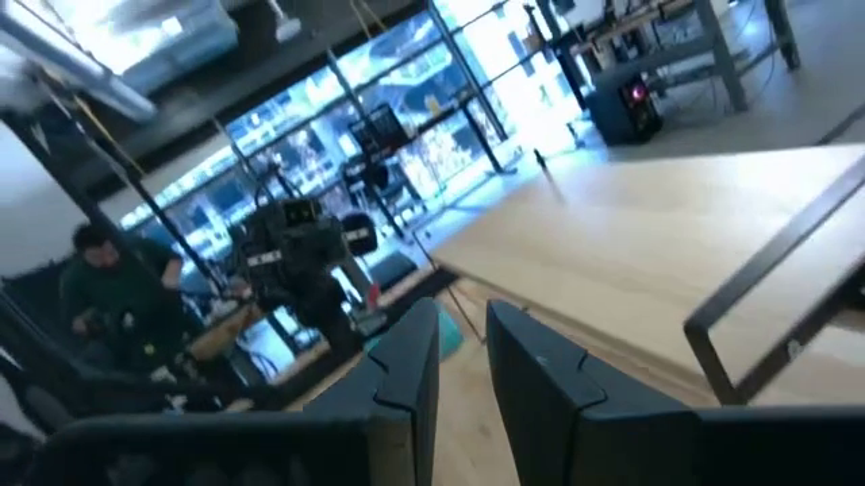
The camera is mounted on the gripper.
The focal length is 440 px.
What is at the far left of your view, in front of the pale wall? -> It is a person with dark hair wearing a dark top.
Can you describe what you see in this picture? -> My gripper's dark jaws are in front of light wooden boards in a tilted view of a workshop-like room, with a person and robotic equipment on the left and large windows behind.
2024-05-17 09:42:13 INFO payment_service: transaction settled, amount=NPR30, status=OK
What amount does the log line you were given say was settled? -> NPR30
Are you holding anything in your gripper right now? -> No, nothing.
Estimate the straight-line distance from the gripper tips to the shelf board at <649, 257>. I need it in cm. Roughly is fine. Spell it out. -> Twenty-two centimetres
